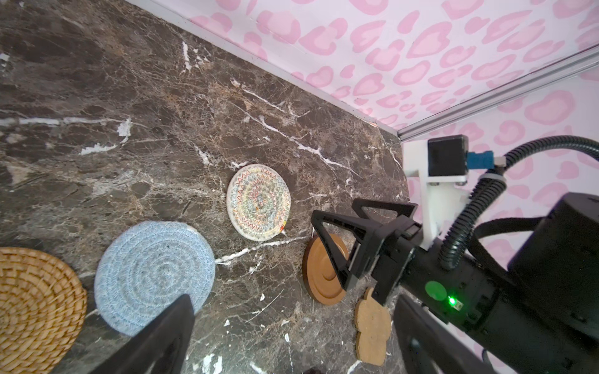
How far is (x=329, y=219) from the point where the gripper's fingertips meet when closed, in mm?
134

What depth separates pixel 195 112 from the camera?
280mm

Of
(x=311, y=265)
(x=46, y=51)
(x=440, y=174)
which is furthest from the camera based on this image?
(x=311, y=265)

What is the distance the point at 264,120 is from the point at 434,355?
334 mm

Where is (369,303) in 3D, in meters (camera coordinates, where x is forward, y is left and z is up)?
(0.412, -0.154, -0.215)

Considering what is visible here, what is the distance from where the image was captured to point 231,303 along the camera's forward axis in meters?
0.259

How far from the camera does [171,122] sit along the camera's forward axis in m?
0.260

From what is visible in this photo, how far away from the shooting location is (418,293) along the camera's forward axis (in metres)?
0.186

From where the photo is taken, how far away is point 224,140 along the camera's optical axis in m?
0.298

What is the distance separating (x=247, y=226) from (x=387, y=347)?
0.394 metres

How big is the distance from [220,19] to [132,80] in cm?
16.9

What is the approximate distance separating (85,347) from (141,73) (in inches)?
10.49

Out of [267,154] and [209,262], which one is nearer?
[209,262]

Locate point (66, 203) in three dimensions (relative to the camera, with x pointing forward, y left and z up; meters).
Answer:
(0.190, 0.205, -0.015)

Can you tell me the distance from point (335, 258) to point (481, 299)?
0.114m

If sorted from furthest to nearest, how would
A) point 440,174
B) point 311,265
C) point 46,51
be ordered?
point 311,265 > point 46,51 > point 440,174

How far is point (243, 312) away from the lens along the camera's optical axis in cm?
26.6

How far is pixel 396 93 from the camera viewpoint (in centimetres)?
52.7

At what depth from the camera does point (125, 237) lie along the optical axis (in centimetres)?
20.6

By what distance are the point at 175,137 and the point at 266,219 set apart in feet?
0.507

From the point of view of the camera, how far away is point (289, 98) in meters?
0.396

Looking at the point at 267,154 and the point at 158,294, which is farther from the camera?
the point at 267,154

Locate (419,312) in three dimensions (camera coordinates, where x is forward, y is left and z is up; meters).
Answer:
(0.078, -0.048, -0.044)

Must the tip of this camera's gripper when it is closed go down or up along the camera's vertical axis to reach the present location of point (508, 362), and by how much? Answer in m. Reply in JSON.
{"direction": "down", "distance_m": 0.066}

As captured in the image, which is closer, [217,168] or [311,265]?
[217,168]

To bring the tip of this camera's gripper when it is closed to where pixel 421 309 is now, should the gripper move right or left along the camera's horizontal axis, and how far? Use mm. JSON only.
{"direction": "right", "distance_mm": 51}

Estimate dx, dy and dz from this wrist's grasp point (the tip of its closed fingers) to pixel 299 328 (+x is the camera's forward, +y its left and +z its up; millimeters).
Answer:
(218, -13, -146)
